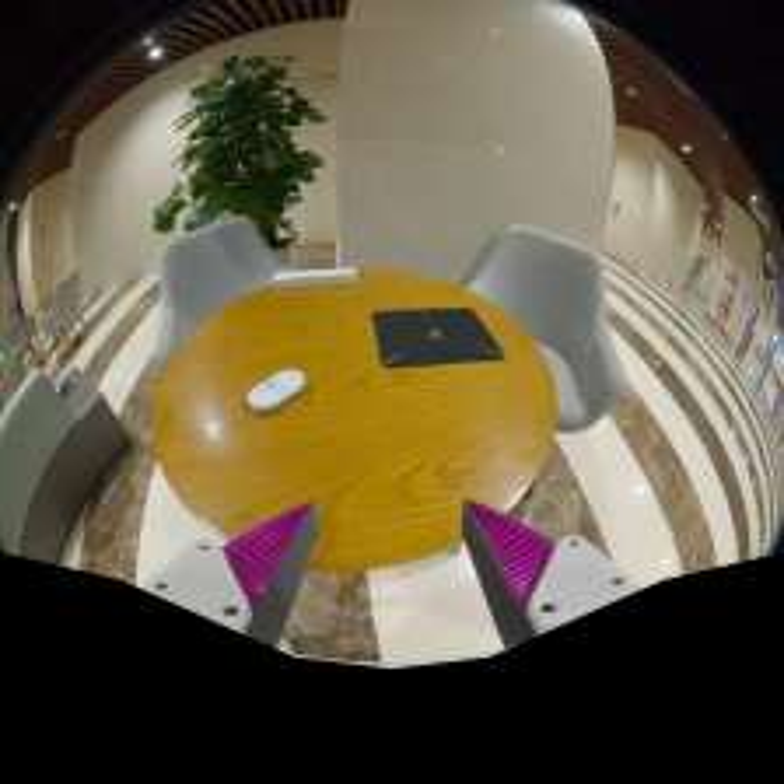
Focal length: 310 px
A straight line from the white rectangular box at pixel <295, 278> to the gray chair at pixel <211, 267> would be 67 cm long.
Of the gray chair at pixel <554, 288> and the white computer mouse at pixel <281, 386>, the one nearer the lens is the white computer mouse.
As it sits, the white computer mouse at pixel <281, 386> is 2 cm tall.
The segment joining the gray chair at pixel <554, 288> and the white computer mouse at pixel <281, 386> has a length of 116 cm.
